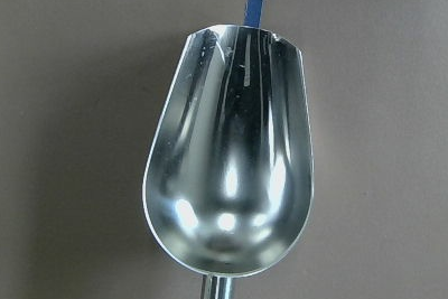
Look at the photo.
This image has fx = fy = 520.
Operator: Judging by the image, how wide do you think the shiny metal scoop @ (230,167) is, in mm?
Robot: 97
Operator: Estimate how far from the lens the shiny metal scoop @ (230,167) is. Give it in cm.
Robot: 29.9
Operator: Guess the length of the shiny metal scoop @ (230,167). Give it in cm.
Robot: 14.8
